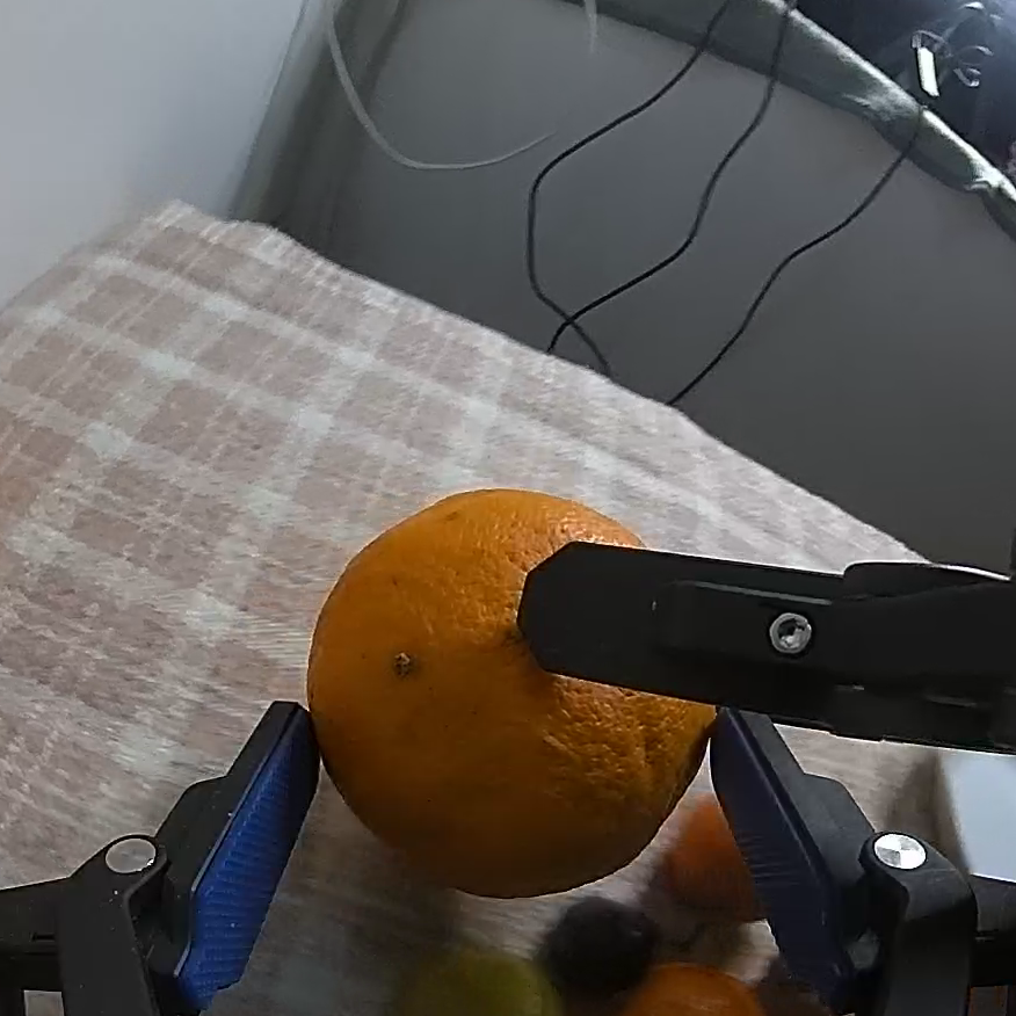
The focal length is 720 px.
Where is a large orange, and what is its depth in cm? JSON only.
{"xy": [514, 777], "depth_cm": 9.5}
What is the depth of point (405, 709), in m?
0.098
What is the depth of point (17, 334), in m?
0.179
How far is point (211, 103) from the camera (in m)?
0.289
